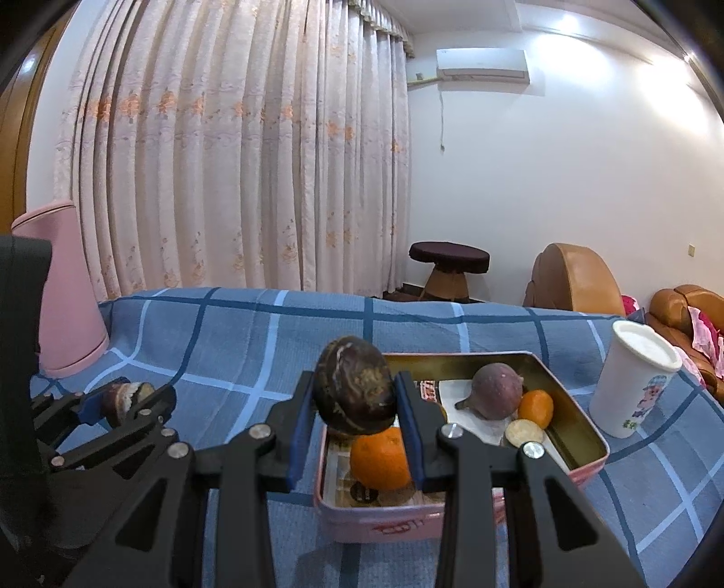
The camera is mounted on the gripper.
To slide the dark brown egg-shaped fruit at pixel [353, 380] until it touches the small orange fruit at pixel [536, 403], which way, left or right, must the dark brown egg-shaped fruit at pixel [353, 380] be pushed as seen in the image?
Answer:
right
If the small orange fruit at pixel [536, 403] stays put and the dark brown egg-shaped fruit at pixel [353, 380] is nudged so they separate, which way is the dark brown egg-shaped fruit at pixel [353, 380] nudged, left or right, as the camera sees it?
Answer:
left
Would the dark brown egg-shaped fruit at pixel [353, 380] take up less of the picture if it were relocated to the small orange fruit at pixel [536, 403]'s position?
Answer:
yes
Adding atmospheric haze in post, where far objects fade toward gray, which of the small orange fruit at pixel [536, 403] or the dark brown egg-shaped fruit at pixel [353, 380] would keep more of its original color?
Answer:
the dark brown egg-shaped fruit
